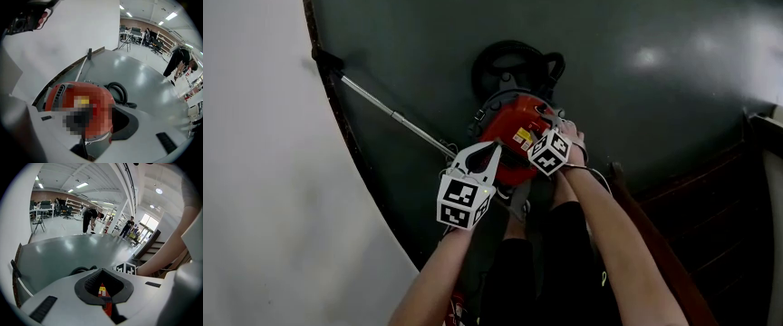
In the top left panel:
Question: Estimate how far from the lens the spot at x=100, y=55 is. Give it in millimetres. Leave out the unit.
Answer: 1125

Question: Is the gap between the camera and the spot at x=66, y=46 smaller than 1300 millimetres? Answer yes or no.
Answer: yes

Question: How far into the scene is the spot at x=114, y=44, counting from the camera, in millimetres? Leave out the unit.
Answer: 1699

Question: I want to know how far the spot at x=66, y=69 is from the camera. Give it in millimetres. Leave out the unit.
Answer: 831

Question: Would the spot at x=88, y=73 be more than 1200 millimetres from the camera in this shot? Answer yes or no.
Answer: no

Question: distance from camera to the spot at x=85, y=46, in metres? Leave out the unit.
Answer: 0.889

